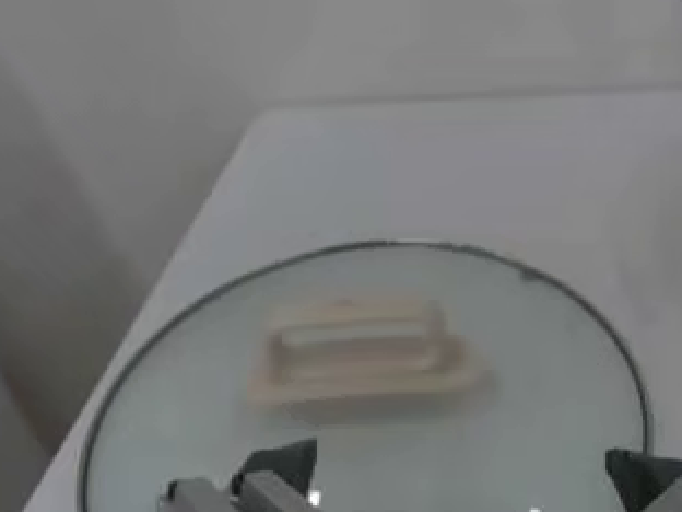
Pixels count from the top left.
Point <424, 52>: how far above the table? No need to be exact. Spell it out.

four centimetres

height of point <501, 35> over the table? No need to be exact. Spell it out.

six centimetres

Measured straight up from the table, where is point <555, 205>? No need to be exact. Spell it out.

zero centimetres

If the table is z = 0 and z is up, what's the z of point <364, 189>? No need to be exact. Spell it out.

zero centimetres

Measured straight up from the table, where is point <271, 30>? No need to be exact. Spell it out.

seven centimetres

